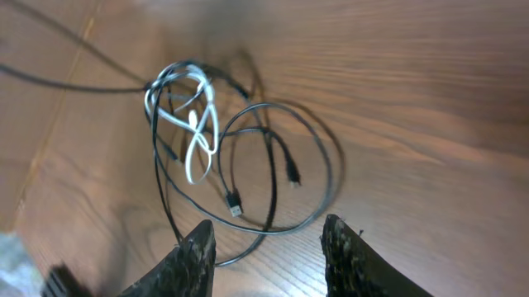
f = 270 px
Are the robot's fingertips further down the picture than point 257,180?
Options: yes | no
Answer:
yes
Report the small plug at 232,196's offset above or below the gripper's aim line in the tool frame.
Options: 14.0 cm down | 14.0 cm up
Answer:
14.0 cm down
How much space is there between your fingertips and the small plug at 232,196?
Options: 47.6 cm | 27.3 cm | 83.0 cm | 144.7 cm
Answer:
27.3 cm
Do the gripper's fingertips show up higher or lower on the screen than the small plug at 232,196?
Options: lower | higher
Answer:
lower
